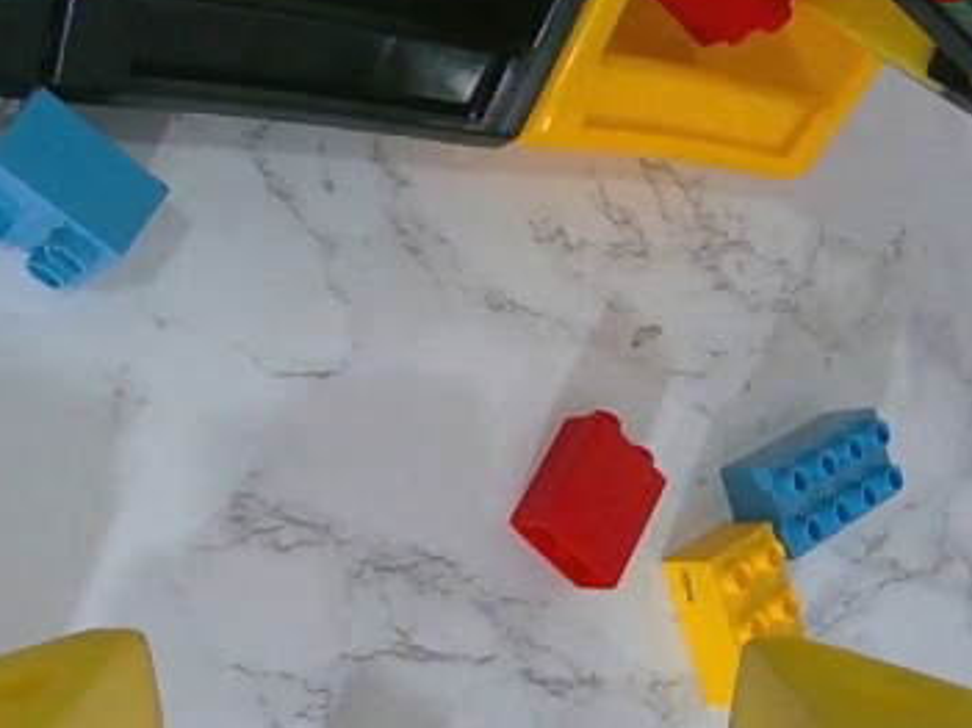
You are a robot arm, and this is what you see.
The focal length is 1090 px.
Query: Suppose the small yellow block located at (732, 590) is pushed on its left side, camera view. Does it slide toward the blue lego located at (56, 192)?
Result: no
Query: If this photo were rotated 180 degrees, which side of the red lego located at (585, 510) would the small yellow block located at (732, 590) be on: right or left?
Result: left
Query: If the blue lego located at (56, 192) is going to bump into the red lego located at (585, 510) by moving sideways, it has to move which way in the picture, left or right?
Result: right
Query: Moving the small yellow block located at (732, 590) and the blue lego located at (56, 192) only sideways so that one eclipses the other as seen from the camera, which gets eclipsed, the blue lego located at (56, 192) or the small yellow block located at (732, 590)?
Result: the small yellow block
